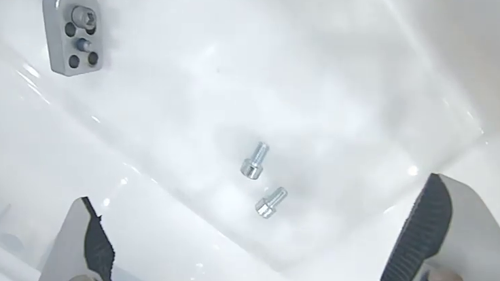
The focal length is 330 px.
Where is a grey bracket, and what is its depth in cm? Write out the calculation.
Position in the image: (72, 14)
Opposite edges: (45, 27), (99, 8)
Size in the image = √((99 - 45)² + (27 - 8)²) = 57 px
Real size ≈ 2.8 cm
Depth = focal length · real size / size in the image = 330 · 2.8 / 57 = 16.2 cm
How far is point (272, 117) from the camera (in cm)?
19.7
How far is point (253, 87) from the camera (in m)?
0.189
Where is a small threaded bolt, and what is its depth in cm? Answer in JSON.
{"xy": [265, 205], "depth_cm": 23.0}
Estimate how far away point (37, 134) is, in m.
0.213
